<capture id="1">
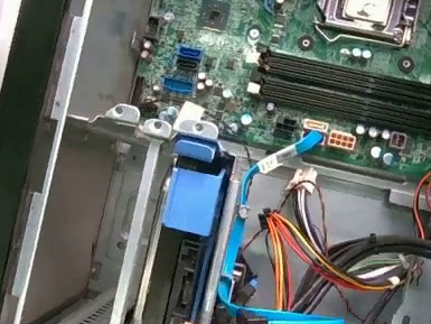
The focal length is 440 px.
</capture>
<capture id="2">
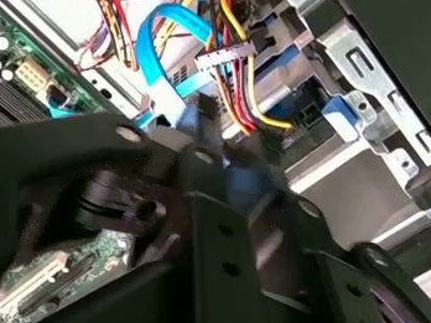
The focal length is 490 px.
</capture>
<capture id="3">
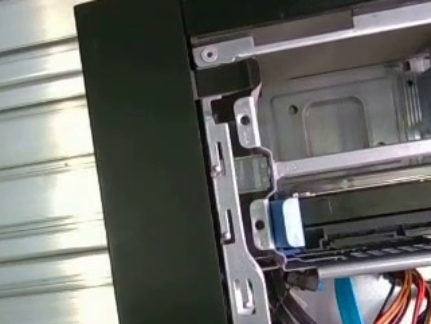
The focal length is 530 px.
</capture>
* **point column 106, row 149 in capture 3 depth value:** 18 centimetres.
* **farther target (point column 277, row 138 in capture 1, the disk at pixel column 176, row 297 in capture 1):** Point column 277, row 138 in capture 1.
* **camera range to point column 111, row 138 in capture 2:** 10 centimetres.
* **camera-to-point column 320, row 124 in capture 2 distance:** 21 centimetres.
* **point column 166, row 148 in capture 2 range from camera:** 12 centimetres.
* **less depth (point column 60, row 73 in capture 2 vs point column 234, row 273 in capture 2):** Point column 234, row 273 in capture 2.
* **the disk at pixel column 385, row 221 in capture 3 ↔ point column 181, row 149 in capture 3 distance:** 8 centimetres.
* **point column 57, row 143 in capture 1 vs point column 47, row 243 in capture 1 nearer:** Point column 57, row 143 in capture 1.
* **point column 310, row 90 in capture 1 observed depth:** 34 centimetres.
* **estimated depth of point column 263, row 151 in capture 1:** 34 centimetres.
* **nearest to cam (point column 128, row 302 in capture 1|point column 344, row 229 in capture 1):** Point column 128, row 302 in capture 1.
